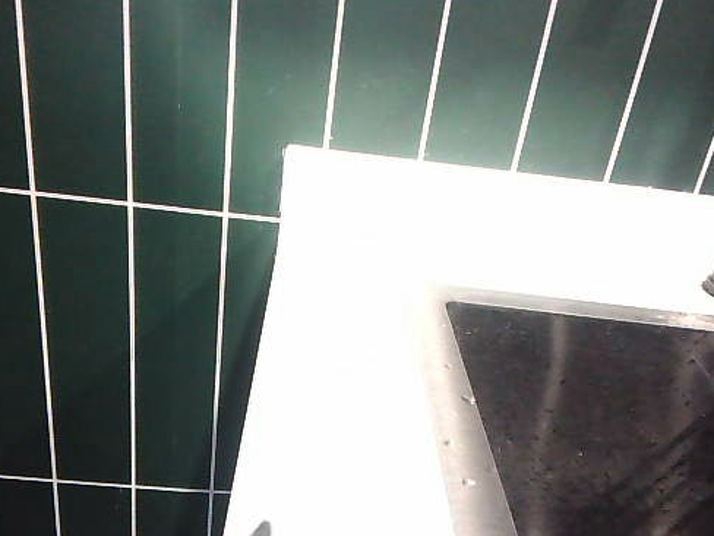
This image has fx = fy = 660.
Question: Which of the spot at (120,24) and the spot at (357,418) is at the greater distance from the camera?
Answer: spot at (120,24)

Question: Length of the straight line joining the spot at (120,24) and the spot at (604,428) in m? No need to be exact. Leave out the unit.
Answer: 0.45

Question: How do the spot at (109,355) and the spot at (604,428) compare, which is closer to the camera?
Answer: spot at (604,428)

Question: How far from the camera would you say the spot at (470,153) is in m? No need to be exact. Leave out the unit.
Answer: 0.54

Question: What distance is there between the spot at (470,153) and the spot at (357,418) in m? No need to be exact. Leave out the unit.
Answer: 0.29

